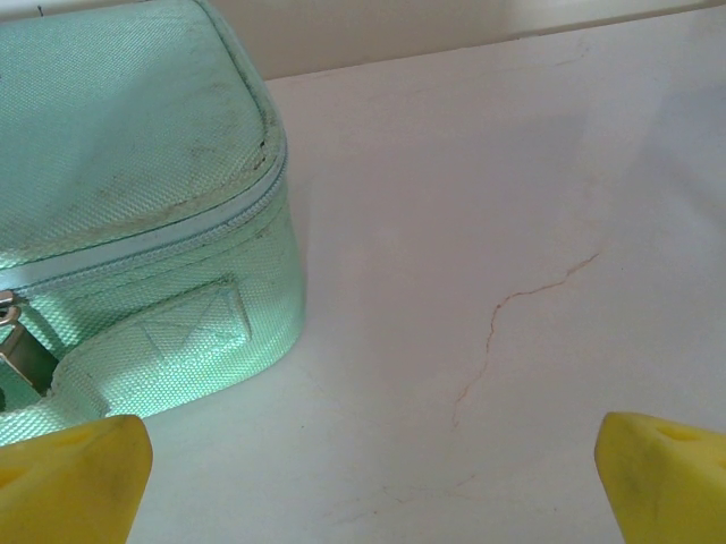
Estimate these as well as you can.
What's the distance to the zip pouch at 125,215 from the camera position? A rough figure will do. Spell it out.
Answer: Twelve centimetres
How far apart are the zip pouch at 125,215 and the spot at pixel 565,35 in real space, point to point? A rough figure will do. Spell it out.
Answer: Forty-seven centimetres
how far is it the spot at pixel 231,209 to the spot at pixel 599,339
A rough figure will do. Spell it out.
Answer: Sixteen centimetres
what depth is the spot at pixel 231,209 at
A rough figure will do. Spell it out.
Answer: Thirteen centimetres
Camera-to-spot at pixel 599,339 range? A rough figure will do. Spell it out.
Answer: Nineteen centimetres
